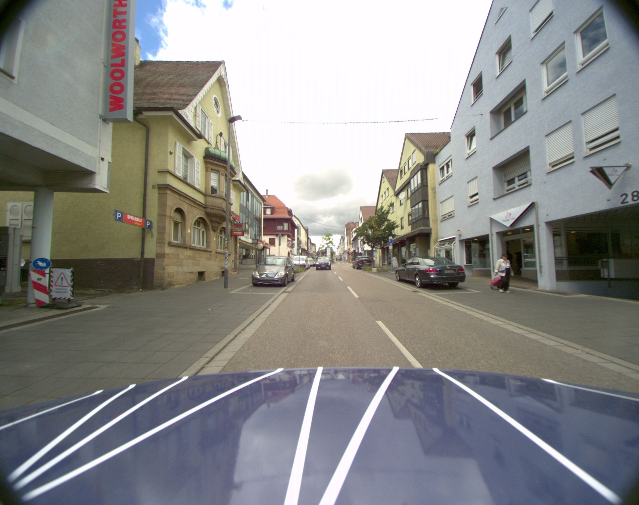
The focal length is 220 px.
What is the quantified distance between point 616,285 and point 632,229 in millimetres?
4933

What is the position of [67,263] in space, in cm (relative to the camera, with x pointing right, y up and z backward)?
(-1071, -35, -948)

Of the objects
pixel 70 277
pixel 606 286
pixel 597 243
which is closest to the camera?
pixel 70 277

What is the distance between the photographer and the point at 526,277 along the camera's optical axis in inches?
459

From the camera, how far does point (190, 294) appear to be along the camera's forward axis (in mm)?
9536

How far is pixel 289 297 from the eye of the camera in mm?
9238

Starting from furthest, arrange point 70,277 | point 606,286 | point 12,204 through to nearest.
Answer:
point 12,204, point 606,286, point 70,277

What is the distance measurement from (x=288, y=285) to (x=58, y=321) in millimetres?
8532

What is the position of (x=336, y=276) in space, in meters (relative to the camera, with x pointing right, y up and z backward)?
(1.36, -1.78, -18.95)

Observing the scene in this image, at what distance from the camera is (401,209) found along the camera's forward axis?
25894 mm

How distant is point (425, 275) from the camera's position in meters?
10.2

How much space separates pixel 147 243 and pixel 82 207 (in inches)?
126

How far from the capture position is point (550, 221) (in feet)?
28.5

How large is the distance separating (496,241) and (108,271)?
1812cm

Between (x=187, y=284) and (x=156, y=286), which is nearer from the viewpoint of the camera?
(x=156, y=286)

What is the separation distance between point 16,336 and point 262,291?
275 inches

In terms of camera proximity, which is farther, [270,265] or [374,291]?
[270,265]

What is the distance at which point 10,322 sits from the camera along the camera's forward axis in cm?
546

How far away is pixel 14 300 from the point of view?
7.46 meters

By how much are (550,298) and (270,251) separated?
114 feet

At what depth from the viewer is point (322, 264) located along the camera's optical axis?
2608 centimetres

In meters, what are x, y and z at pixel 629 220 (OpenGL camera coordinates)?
(14.29, 1.62, -10.39)

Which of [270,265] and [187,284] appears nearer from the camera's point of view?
[187,284]
